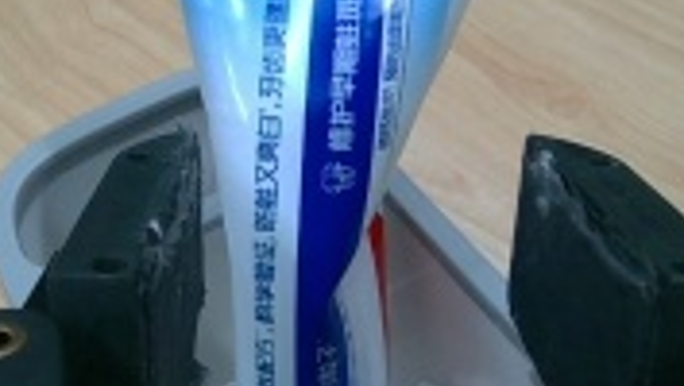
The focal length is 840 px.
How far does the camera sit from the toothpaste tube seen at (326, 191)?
~12.8 cm

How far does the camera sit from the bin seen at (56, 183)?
~17.5 cm

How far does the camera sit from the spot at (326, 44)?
~12.4 cm

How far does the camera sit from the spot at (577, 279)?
~8.8 cm

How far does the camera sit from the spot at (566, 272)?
~9.1 cm

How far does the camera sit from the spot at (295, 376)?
~13.8 cm

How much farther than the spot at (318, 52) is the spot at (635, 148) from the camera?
~19.4 cm

